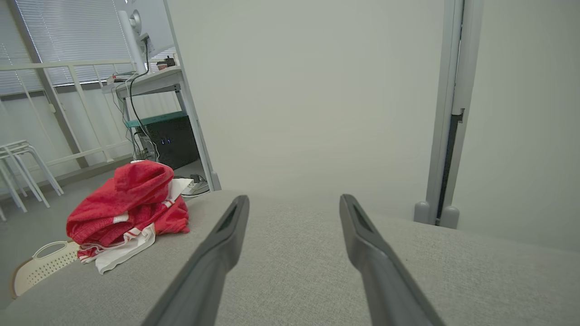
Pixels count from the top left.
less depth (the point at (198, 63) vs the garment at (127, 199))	the garment at (127, 199)
